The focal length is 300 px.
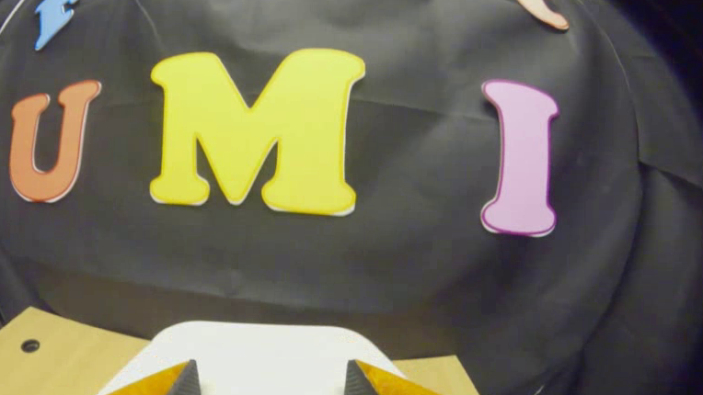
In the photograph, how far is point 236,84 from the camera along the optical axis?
16.33 inches

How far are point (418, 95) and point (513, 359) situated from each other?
2.324ft

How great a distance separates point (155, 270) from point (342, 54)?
540mm

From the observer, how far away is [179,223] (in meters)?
0.437

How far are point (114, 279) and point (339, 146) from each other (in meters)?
0.512

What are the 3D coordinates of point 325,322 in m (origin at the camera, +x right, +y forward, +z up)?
(-0.039, 0.477, -0.250)

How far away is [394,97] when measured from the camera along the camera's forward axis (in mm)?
443

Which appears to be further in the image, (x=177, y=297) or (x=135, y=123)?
(x=177, y=297)

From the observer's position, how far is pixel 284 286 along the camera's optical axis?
466 mm

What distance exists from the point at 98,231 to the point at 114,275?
105 millimetres

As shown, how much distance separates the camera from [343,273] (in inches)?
18.56

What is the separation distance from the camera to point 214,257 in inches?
17.72

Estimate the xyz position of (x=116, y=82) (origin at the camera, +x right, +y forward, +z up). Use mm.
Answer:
(-406, 378, 275)

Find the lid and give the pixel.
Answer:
[257, 361]

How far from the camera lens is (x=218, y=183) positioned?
0.437 m

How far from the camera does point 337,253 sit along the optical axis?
0.468 metres
